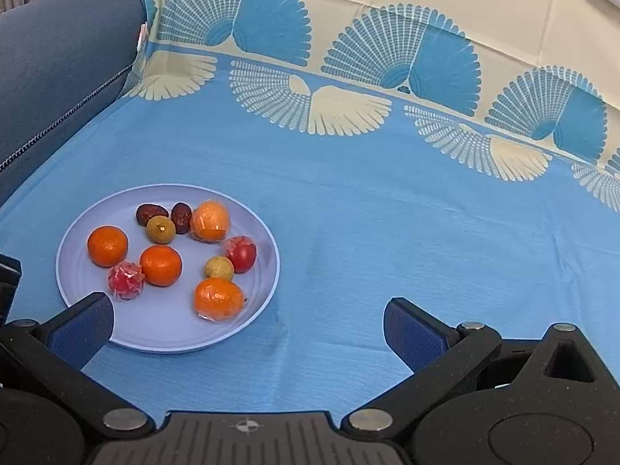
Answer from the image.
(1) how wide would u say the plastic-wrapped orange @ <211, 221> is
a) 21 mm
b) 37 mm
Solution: b) 37 mm
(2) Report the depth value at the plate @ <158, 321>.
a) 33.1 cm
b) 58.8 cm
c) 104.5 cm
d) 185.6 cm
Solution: a) 33.1 cm
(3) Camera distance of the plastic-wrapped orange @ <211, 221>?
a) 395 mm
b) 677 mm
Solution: a) 395 mm
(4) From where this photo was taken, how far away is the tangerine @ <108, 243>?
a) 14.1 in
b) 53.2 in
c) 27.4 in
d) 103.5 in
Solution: a) 14.1 in
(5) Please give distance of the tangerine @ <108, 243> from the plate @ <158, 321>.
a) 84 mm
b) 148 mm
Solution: a) 84 mm
